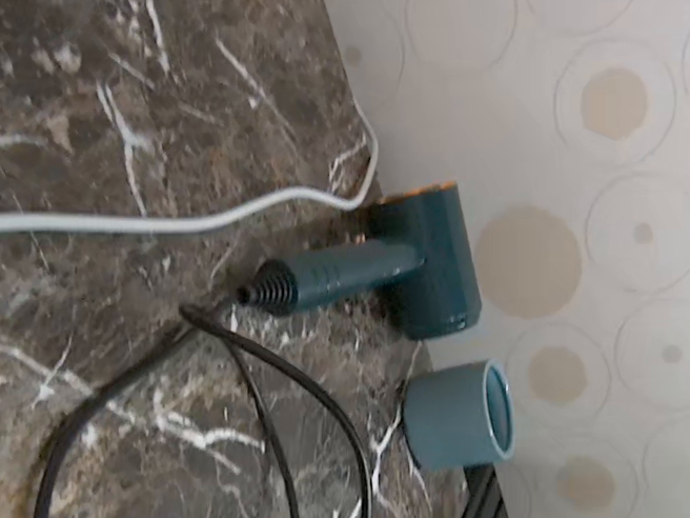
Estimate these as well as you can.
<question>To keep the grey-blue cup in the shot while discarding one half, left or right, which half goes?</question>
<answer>left</answer>
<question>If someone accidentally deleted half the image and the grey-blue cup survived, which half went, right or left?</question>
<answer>left</answer>
